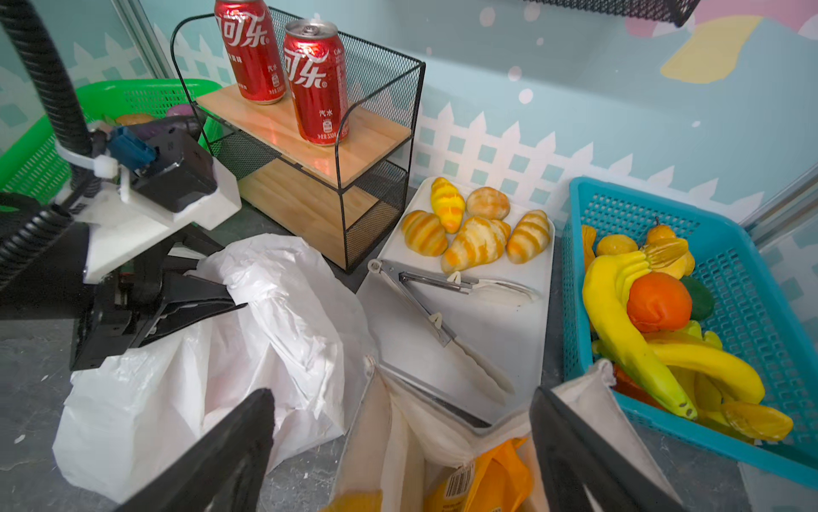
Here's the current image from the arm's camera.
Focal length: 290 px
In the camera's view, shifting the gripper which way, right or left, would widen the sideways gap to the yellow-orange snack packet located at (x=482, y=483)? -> left
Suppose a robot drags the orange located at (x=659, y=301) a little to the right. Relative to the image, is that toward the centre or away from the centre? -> away from the centre
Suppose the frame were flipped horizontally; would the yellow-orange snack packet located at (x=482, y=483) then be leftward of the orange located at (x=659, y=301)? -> no
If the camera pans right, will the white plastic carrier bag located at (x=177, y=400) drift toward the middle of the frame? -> no
